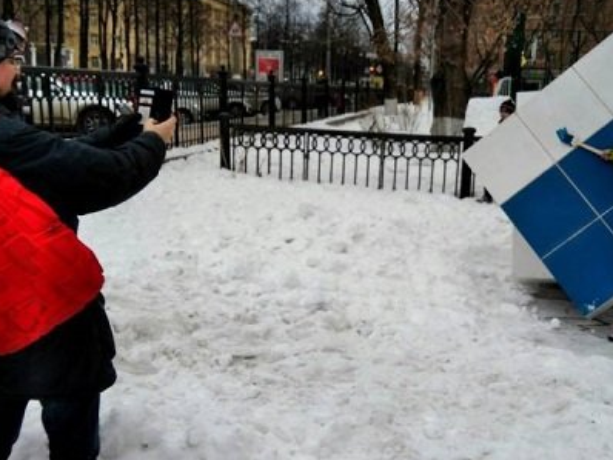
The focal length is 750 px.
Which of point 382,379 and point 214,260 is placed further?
point 214,260

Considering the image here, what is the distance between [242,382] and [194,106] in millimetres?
11166

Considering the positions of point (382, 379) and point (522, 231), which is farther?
point (522, 231)

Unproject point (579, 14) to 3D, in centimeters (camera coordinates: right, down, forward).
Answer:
(1331, -1052, 3590)

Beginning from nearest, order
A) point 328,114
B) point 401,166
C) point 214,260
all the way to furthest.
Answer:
point 214,260 → point 401,166 → point 328,114

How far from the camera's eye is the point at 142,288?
5.77 metres

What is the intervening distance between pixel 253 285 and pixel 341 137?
520 cm

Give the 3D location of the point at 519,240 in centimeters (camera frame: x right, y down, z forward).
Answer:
(173, 9, 598)

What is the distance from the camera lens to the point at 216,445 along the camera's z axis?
3348mm

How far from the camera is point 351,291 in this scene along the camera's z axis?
5.81m

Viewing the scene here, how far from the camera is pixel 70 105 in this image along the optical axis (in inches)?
472

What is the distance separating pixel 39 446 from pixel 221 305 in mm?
2272

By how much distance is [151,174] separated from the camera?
2327 mm

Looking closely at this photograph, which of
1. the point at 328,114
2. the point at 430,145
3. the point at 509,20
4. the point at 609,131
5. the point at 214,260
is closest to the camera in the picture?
the point at 609,131

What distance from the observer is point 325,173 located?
12.1 m

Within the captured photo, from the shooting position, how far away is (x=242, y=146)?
11.6 m

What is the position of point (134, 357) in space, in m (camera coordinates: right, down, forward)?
(-0.99, 0.74, 4.44)

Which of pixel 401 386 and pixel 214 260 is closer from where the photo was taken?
pixel 401 386

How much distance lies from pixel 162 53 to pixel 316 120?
115 feet

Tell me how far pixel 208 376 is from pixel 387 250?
3149mm

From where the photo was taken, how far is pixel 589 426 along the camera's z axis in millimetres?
3424

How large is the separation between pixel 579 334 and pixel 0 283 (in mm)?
4186

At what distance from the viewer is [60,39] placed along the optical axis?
37259 millimetres
